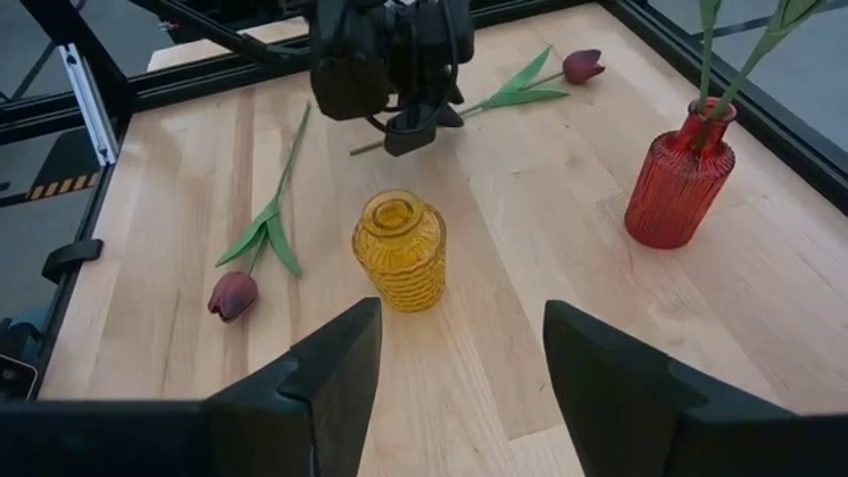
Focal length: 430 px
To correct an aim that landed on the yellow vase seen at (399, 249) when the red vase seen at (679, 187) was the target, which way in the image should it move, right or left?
right
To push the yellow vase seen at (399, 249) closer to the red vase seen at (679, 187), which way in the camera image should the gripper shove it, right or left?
right
